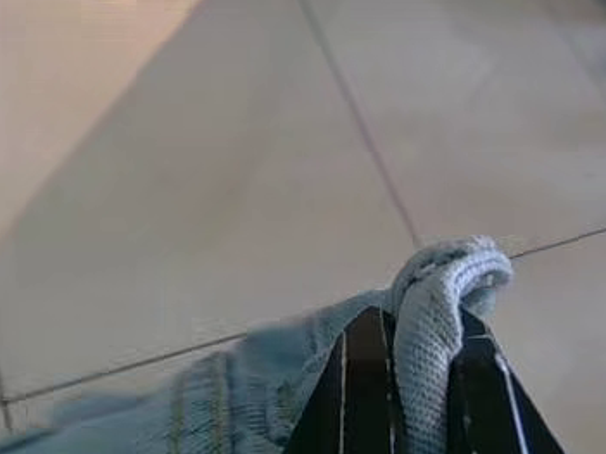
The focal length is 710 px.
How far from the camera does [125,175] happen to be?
86.4 centimetres

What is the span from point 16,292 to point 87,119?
0.230 meters

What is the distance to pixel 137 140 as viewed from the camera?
886 millimetres

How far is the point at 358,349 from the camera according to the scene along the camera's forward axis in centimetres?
8.8

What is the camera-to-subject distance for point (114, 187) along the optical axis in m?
0.855

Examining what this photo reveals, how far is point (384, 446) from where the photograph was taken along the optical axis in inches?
2.91

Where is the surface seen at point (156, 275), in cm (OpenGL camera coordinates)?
(-16.7, -5.6, -82.5)

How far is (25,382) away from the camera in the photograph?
739mm

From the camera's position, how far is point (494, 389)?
0.079 meters

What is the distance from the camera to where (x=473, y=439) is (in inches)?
2.87

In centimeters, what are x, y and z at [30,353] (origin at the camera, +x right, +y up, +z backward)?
(-28.2, -13.1, -75.5)

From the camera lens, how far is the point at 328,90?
1.011m

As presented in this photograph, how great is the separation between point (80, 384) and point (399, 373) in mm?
729

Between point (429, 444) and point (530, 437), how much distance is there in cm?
1.1

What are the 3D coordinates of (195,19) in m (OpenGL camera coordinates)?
(-0.147, 0.287, -0.991)

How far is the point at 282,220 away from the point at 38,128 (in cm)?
30.8
